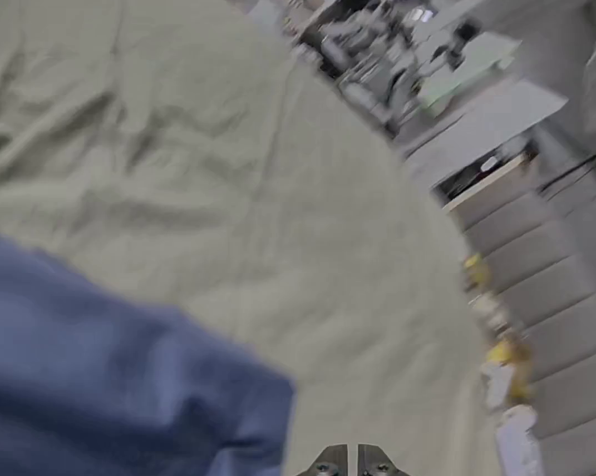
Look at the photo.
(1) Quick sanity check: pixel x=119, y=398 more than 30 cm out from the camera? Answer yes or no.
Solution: No
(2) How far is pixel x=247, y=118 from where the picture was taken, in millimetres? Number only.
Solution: 381
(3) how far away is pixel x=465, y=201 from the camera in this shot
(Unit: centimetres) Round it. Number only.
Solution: 119
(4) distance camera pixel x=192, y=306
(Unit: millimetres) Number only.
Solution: 189
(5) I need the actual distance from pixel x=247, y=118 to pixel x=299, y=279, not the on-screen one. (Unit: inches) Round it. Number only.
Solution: 9
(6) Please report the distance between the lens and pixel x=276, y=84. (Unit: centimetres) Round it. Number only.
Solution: 54
